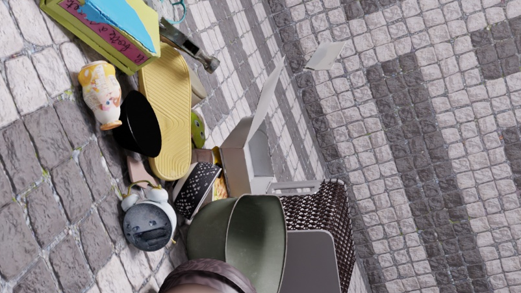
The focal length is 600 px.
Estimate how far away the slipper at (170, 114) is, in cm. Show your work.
Edges: (160, 43), (174, 180)
Real span across the view: about 26.5 cm
Apparent span = sqrt((174 - 160)^2 + (180 - 43)^2) = 138 px
Depth = focal length * real span / apparent span = 600 * 26.5 / 138 = 115.2 cm
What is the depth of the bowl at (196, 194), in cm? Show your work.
Edges: (208, 162), (178, 213)
Real span across the view: about 11.9 cm
Apparent span = sqrt((208 - 178)^2 + (213 - 162)^2) = 59 px
Depth = focal length * real span / apparent span = 600 * 11.9 / 59 = 121.0 cm
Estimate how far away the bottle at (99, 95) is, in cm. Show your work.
Edges: (93, 61), (112, 128)
Real span across the view: about 11.5 cm
Apparent span = sqrt((112 - 93)^2 + (128 - 61)^2) = 70 px
Depth = focal length * real span / apparent span = 600 * 11.5 / 70 = 98.6 cm
